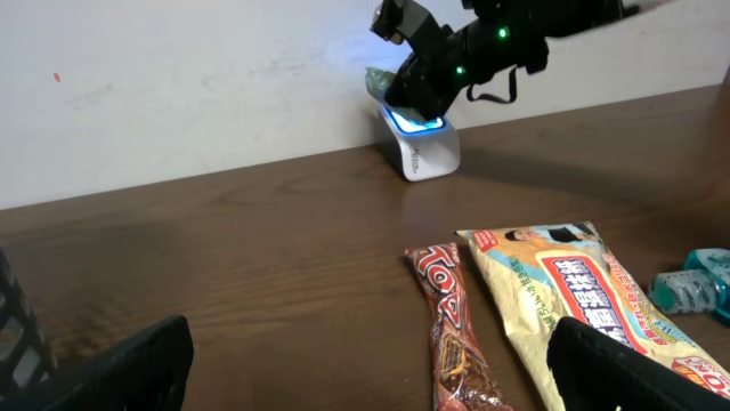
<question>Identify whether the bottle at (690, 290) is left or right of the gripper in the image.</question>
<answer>The answer is right.</answer>
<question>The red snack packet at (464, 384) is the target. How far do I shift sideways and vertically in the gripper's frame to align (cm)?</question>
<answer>Shift 6.3cm right and 13.4cm down.</answer>
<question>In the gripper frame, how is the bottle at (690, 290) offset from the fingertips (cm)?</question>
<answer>Move the gripper 25.2cm right, 11.2cm down and 15.7cm forward.</answer>
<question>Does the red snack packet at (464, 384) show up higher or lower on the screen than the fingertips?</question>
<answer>In the image, the red snack packet at (464, 384) appears lower than the fingertips.</answer>
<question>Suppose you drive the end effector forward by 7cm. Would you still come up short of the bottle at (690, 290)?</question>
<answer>Yes</answer>
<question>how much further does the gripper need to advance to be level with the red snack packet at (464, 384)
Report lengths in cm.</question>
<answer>9.1cm along the approach axis.</answer>
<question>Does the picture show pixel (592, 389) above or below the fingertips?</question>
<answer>In the picture, pixel (592, 389) is below the fingertips.</answer>
